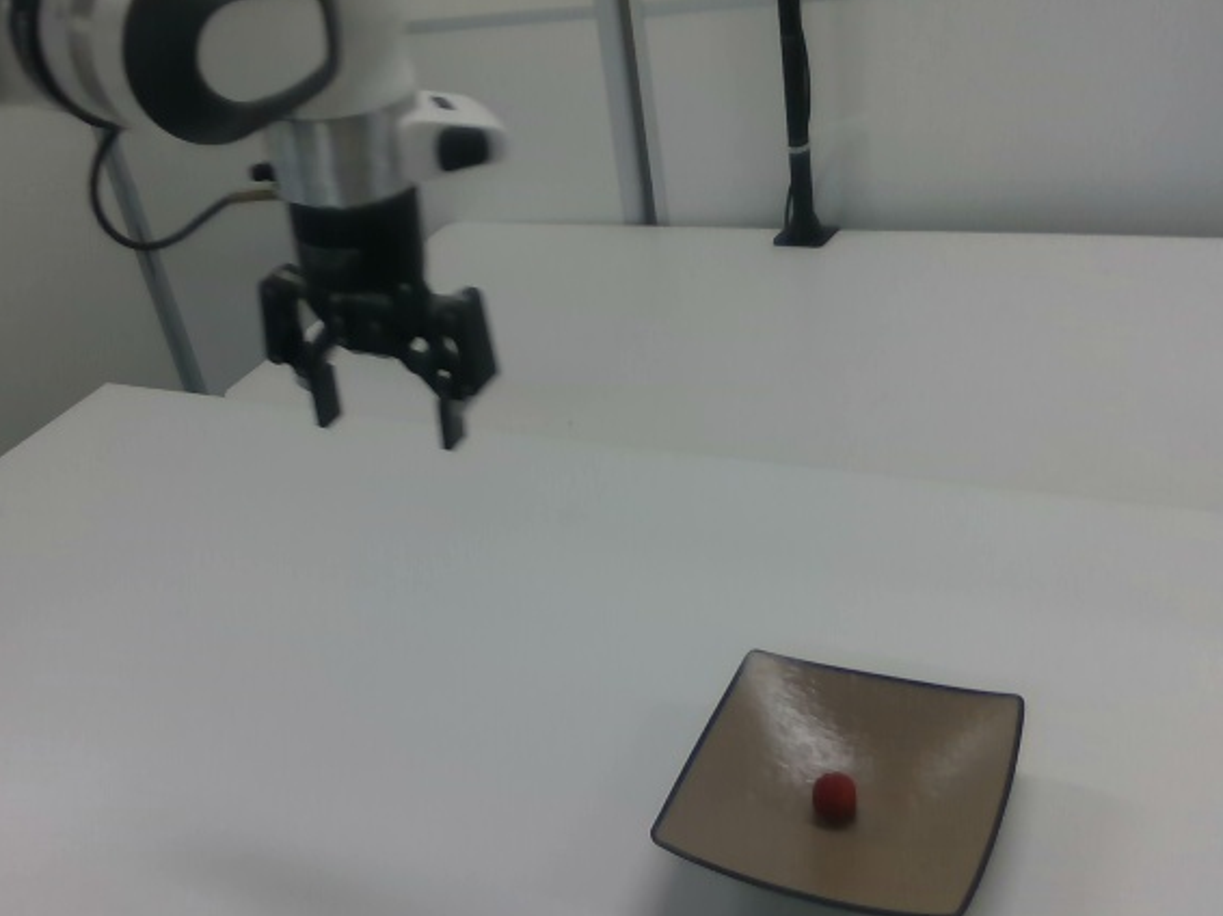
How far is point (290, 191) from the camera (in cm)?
71.2
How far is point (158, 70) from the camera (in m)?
0.590
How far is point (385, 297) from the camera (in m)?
0.767
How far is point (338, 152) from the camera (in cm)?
69.1
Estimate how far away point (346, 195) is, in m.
0.705
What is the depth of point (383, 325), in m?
0.769
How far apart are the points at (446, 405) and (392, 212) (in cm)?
12.5
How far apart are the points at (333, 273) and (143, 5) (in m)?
0.193
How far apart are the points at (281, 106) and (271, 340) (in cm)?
21.2
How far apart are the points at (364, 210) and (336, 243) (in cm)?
2.4
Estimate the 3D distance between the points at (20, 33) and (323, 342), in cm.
24.0
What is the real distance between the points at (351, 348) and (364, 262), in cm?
8.0
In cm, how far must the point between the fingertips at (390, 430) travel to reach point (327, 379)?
5.2
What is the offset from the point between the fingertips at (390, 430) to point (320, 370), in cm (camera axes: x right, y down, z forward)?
-4.3, -3.8, -0.6
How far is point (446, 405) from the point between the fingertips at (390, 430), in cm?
6.0
